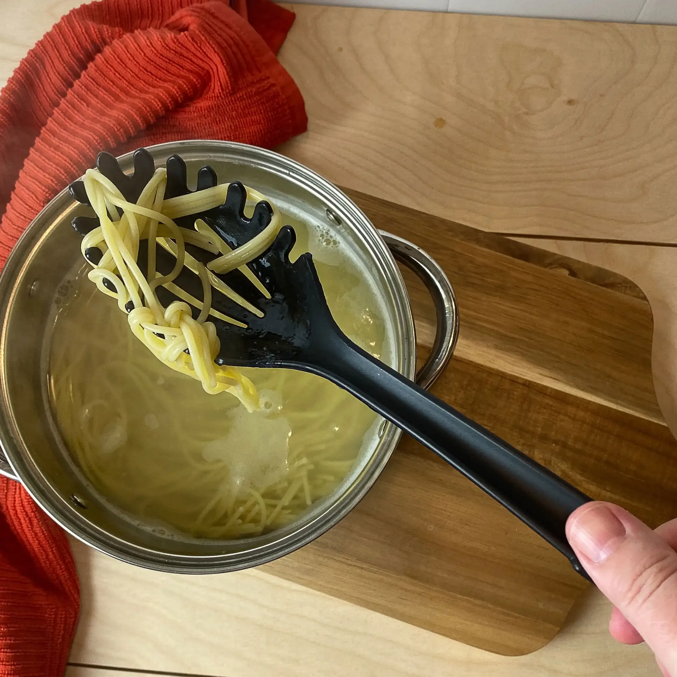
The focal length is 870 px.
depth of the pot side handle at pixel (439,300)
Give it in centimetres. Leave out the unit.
46.0
